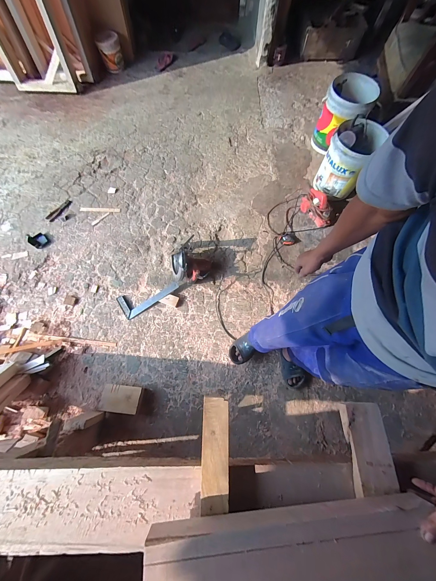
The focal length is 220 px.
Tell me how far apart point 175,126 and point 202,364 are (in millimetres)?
1809

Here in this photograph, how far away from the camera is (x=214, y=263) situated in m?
1.408

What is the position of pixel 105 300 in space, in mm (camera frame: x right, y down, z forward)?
(-673, 62, 1318)

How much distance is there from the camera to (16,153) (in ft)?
5.315

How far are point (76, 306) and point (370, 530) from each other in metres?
1.474

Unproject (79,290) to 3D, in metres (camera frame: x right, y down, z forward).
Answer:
(-0.835, 0.001, 1.332)

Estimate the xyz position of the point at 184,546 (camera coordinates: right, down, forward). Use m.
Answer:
(-0.056, 0.428, 0.369)

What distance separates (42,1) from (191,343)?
98.63 inches

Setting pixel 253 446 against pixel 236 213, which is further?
pixel 236 213

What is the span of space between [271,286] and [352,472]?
0.965 m

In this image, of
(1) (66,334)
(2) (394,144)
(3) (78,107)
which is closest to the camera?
(2) (394,144)

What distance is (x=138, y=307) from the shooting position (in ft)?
4.262

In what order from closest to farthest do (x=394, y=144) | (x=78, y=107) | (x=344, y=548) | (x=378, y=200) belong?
(x=394, y=144), (x=378, y=200), (x=344, y=548), (x=78, y=107)

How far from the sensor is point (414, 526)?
38.9 centimetres

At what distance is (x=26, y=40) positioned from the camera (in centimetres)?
163.3

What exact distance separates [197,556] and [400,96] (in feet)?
7.915

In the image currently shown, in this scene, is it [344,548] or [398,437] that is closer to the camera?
[344,548]

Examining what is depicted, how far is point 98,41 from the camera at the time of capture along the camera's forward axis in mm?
1725

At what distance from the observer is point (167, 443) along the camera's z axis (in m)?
1.067

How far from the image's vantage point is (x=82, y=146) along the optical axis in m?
1.658

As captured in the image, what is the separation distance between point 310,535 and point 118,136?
2.298 meters

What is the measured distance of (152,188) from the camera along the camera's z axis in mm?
1571

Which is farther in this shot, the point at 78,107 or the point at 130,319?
the point at 78,107
